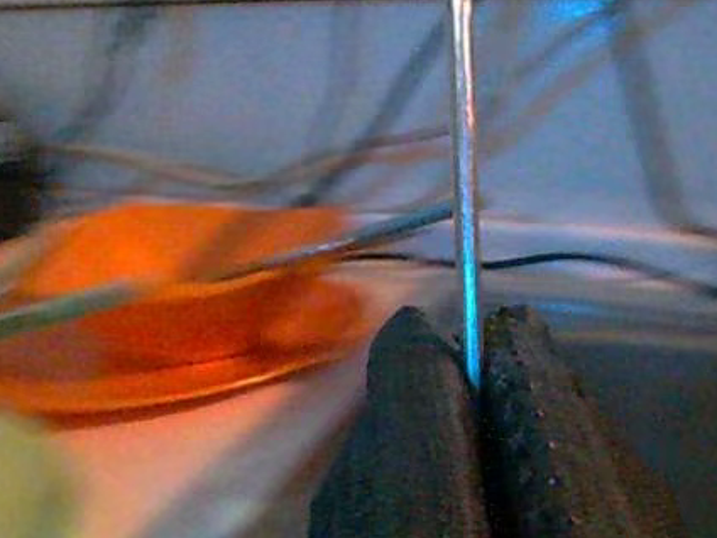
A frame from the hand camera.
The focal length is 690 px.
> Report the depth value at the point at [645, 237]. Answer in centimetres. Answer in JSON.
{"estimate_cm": 43.8}
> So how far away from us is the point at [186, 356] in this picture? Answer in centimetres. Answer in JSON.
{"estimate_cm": 33.5}
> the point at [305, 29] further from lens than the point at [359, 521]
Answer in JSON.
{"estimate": true}
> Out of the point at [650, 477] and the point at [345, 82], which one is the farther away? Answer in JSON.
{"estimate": "point at [345, 82]"}
